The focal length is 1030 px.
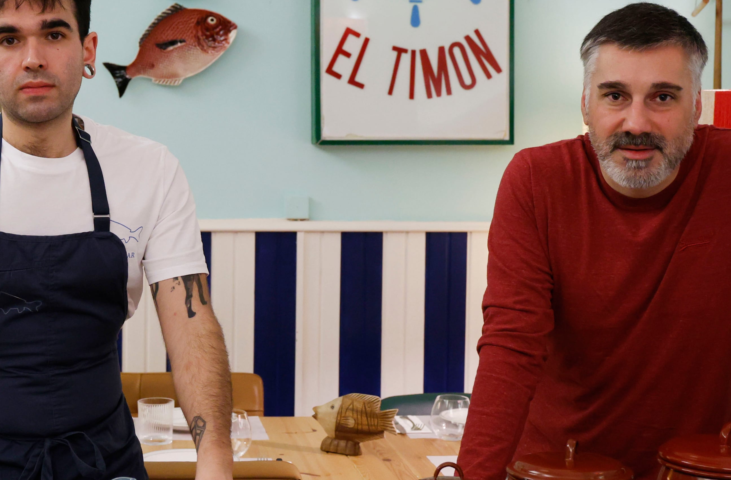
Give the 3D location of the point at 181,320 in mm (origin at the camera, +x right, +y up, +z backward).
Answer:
(-335, -146, -1868)

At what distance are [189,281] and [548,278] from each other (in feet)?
2.13

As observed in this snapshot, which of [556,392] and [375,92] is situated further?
[375,92]

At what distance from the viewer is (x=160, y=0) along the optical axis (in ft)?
11.7

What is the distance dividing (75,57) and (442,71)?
2078 mm

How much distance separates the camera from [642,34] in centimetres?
157

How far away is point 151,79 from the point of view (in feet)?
11.7

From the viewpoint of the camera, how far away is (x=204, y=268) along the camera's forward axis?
76.1 inches

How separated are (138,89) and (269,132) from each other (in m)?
0.49

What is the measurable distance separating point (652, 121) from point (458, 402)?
1.50m

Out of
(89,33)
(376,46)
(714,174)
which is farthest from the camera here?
(376,46)

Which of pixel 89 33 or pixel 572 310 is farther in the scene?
pixel 89 33

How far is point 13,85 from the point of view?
1.75 m

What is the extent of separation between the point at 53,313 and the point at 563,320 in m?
0.87

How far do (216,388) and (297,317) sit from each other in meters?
1.90

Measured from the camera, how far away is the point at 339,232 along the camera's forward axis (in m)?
3.70

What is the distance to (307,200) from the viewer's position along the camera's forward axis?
12.1 ft

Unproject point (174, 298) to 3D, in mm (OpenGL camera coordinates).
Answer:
(-351, -107, -1879)

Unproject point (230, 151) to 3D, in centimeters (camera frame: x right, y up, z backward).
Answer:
(-49, 32, -366)

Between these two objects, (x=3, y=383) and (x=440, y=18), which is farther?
(x=440, y=18)

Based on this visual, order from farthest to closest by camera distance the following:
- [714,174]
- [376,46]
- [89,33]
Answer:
[376,46]
[89,33]
[714,174]

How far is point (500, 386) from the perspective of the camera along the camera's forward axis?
5.27 feet

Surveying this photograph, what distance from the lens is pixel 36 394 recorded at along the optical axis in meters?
1.75
